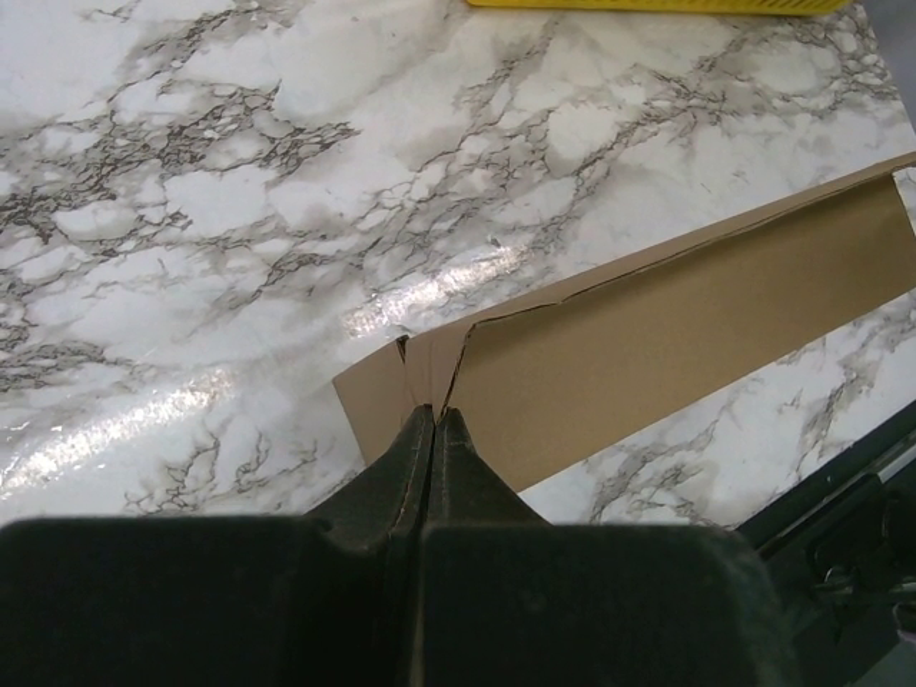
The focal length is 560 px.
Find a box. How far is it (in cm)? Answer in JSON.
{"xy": [561, 371], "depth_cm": 19.5}
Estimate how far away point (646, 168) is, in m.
0.449
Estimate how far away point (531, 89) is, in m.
0.422
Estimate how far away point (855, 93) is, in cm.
54.4
